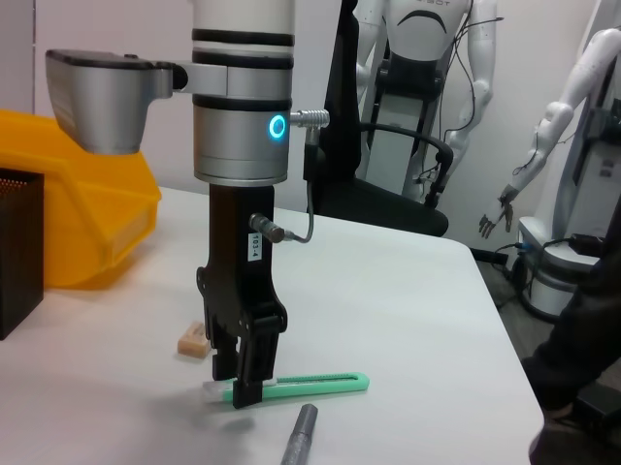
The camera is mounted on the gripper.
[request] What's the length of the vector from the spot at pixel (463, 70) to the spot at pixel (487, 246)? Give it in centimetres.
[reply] ~90 cm
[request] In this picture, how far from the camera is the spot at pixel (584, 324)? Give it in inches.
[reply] 55 in.
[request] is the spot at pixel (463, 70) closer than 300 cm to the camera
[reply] Yes.
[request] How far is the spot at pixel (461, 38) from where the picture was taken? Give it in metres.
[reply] 2.30 m or so.
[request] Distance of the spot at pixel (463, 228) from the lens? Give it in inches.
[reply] I'd say 110 in.
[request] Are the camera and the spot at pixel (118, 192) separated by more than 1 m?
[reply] No.
